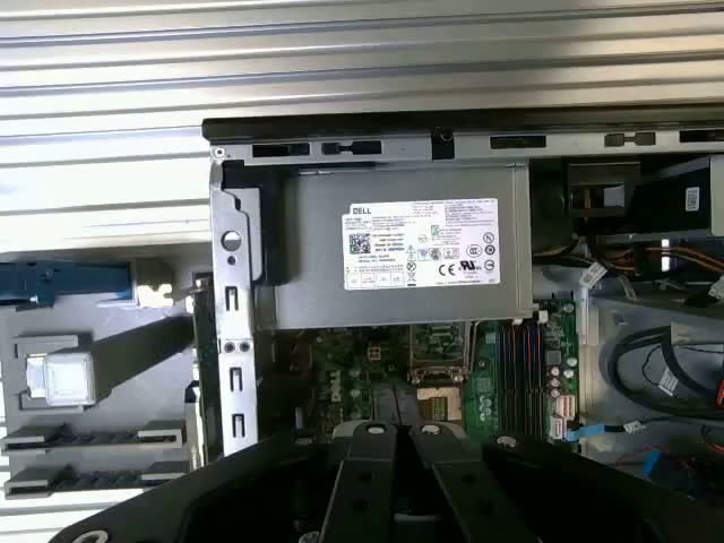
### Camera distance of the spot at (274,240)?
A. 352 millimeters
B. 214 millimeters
B. 214 millimeters

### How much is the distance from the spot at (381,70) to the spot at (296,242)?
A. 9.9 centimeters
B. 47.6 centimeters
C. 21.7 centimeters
C. 21.7 centimeters

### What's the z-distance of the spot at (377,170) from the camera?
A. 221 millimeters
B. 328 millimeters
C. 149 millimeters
A. 221 millimeters

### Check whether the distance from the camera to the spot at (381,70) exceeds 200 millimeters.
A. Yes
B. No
A. Yes

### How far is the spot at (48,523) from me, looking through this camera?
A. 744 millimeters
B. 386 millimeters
B. 386 millimeters

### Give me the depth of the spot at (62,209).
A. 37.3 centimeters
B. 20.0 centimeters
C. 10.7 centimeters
A. 37.3 centimeters

